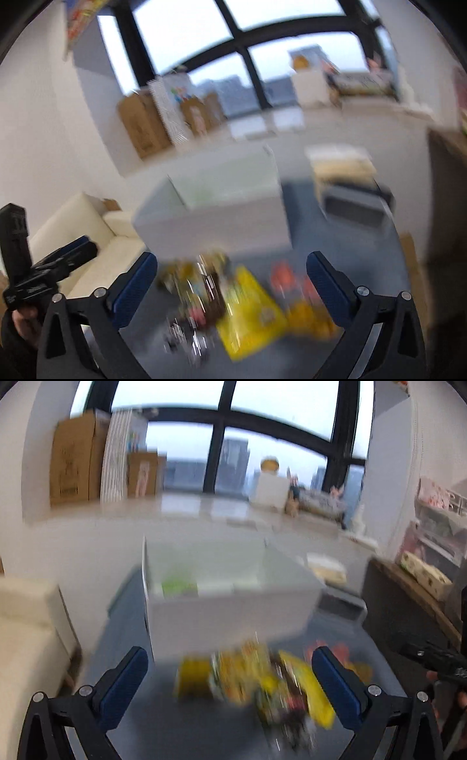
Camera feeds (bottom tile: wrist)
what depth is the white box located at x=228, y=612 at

10.2 inches

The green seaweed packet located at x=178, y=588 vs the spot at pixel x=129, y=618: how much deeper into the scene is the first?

3.7 inches

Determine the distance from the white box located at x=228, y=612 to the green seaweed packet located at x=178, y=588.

7.5 inches

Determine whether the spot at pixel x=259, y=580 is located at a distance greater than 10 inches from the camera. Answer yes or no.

Yes

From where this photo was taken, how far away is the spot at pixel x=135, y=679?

3.2 inches

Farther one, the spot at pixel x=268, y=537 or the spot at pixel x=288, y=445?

The spot at pixel x=288, y=445

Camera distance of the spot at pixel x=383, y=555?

27.5 inches

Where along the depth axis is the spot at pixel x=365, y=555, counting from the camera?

26.7 inches

